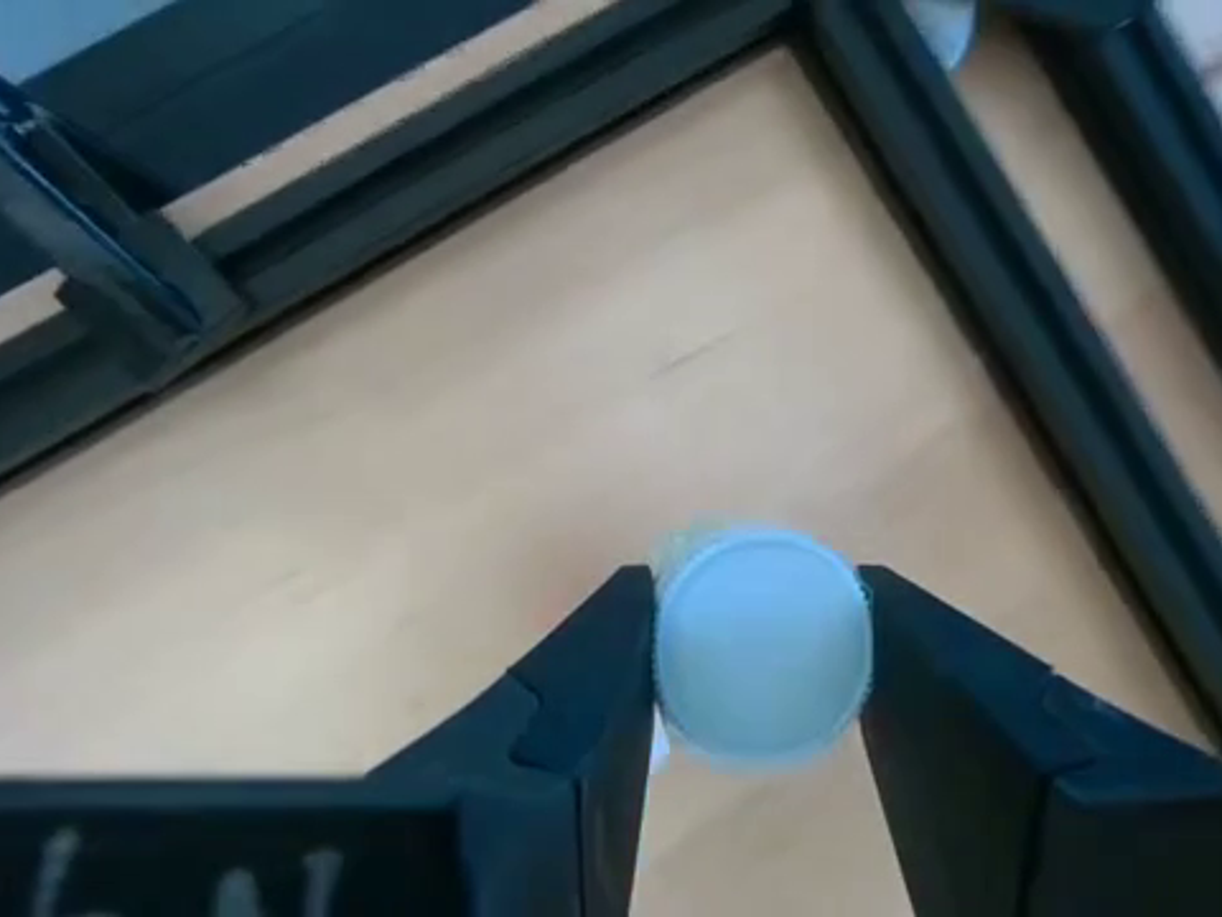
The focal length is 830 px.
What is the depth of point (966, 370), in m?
0.202
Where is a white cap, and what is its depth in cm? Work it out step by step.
Location: (762, 645)
Opposite edges: (762, 526), (762, 767)
Span in the image = 767 - 526 = 241 px
Physical span ≈ 2.6 cm
Distance = focal length × physical span / span in the image = 830 × 2.6 / 241 = 9.0 cm
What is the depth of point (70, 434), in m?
0.172
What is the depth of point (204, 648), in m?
0.183
